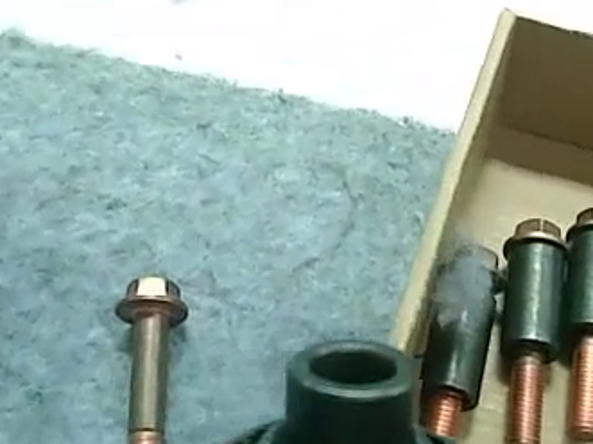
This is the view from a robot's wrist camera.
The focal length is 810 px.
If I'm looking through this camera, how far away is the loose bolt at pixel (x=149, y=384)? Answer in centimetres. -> 22.9 cm
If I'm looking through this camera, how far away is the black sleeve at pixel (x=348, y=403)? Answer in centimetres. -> 10.4 cm
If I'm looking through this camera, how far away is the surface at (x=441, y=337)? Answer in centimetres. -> 22.5 cm
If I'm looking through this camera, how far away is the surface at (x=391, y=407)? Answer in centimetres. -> 10.6 cm
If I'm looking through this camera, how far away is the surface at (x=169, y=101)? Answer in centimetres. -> 30.2 cm
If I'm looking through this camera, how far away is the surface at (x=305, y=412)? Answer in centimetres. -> 10.7 cm
